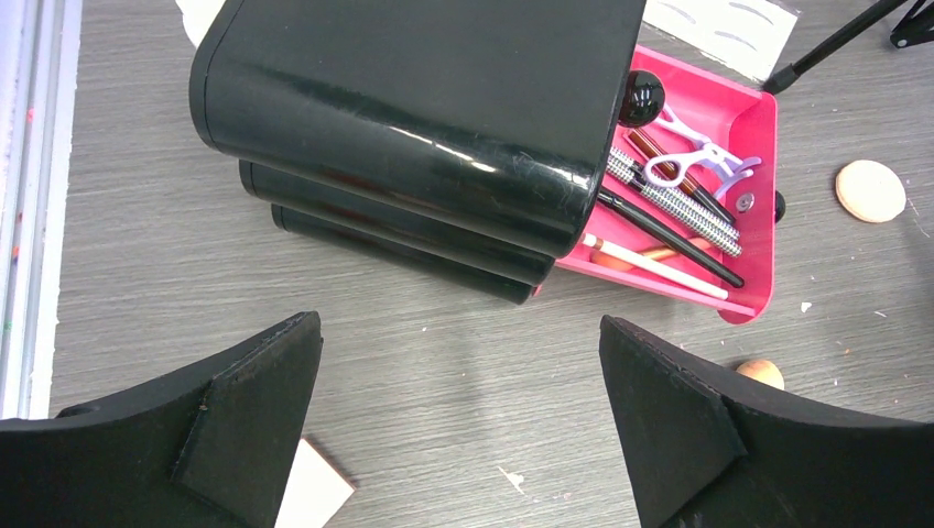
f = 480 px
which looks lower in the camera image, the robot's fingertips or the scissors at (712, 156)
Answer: The robot's fingertips.
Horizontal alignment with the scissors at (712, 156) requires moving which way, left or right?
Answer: Right.
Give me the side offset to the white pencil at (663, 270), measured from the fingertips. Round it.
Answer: 5 inches to the right.
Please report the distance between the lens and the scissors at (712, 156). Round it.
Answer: 14 inches.
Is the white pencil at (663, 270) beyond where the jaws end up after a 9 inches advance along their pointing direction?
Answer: No.
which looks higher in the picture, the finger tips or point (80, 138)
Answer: Point (80, 138).
